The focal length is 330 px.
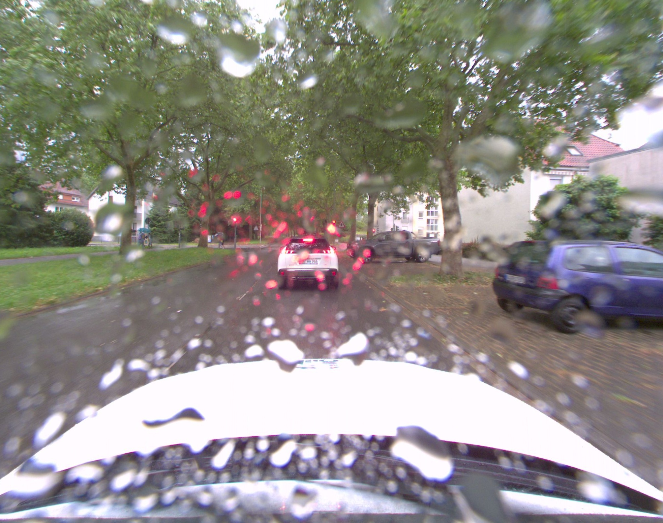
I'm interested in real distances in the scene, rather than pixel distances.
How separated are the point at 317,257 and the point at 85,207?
2869 inches

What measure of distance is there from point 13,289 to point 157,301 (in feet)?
11.3

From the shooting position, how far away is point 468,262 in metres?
18.4

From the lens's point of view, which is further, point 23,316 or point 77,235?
point 77,235

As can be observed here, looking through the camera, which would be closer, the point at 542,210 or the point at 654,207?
the point at 654,207

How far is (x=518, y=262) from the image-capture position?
20.0 ft

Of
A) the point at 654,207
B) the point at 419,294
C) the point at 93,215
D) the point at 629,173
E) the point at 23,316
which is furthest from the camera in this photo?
the point at 93,215

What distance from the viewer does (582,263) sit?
20.7 ft

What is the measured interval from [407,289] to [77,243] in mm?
34730

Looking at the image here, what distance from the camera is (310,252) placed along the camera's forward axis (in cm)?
904

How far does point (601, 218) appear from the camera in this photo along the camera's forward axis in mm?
16248

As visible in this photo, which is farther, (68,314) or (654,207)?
(654,207)

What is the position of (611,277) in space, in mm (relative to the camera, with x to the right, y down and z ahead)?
(4294, 220, 5450)

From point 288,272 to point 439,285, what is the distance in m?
4.45

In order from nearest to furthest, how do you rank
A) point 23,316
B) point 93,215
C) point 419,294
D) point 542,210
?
point 23,316, point 419,294, point 542,210, point 93,215

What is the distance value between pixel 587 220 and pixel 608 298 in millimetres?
13326

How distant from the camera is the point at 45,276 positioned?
9493 mm

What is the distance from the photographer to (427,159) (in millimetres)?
14939

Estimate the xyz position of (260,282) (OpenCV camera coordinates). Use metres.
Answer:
(-2.40, 0.65, 10.67)

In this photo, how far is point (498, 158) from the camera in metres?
14.9

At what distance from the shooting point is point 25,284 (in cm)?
797

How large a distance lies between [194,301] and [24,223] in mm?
30466

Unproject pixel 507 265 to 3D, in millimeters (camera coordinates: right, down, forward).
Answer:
(3237, 49, 6404)
